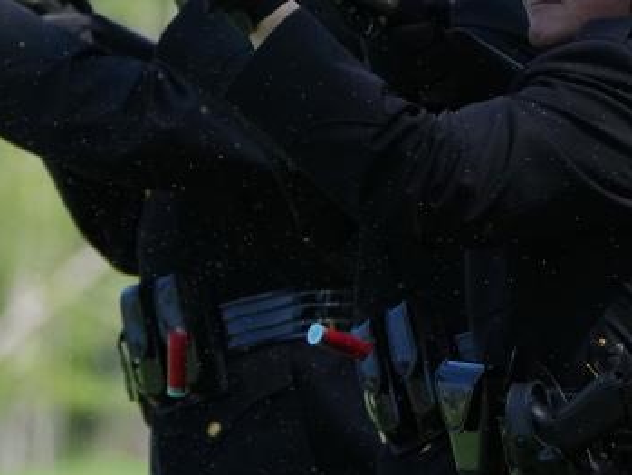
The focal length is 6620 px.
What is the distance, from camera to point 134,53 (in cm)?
1398

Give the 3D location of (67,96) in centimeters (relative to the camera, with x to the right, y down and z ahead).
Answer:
(-49, -28, 1315)

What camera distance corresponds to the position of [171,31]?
12096 mm

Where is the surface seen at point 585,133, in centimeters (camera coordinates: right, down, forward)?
(40, -16, 989)

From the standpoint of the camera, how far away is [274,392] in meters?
13.1

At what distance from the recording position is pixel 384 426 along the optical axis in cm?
1148

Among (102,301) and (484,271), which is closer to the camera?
(484,271)

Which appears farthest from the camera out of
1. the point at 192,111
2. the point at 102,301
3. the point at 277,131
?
the point at 102,301

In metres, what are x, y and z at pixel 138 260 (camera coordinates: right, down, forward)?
(-0.37, 0.05, 13.83)

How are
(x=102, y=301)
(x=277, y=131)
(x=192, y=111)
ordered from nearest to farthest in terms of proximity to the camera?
(x=277, y=131), (x=192, y=111), (x=102, y=301)

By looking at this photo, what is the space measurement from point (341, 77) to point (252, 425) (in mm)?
3530

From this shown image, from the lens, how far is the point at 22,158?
66.8 metres

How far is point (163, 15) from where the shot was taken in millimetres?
70828

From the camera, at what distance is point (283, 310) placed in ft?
43.3

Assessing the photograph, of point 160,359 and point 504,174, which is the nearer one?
point 504,174

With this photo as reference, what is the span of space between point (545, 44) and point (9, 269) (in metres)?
58.4

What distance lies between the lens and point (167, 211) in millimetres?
13505

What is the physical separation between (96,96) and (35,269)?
57329 millimetres

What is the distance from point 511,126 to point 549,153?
0.07 meters

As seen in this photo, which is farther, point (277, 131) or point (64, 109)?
point (64, 109)

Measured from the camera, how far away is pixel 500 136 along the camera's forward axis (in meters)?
9.73

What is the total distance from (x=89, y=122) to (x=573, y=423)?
10.7 feet

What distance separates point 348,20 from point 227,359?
6.66ft
